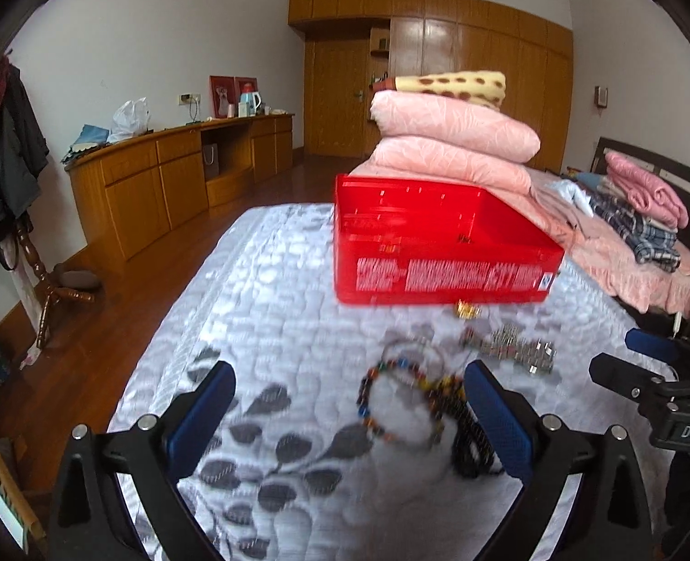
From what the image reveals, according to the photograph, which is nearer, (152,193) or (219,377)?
(219,377)

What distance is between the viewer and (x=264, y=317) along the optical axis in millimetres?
236

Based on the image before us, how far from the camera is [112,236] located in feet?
3.46

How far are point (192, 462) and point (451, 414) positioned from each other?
0.490 feet

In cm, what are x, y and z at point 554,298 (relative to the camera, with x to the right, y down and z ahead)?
(25.1, 2.0, 26.9)

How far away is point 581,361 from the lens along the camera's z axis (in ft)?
0.61

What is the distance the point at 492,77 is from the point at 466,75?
10.3 centimetres

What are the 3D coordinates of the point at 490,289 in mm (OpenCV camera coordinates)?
(141, 8, 248)

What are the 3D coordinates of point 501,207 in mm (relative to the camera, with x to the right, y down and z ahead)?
(230, -108, 358)

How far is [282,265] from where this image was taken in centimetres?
30.9

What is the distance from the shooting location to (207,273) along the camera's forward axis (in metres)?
0.29

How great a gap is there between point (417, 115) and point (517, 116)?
9.109ft

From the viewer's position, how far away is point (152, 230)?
4.195ft

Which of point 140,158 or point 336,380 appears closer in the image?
point 336,380

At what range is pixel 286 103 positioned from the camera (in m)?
3.12

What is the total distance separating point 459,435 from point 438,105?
1.01m

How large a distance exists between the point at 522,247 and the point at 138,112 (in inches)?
69.40

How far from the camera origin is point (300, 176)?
2640mm

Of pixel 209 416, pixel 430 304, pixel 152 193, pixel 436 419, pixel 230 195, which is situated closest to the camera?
pixel 209 416

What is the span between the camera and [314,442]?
145 millimetres

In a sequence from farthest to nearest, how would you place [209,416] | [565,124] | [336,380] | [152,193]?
[565,124], [152,193], [336,380], [209,416]

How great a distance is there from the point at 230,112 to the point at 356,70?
7.367 feet

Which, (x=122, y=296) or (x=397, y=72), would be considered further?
(x=397, y=72)
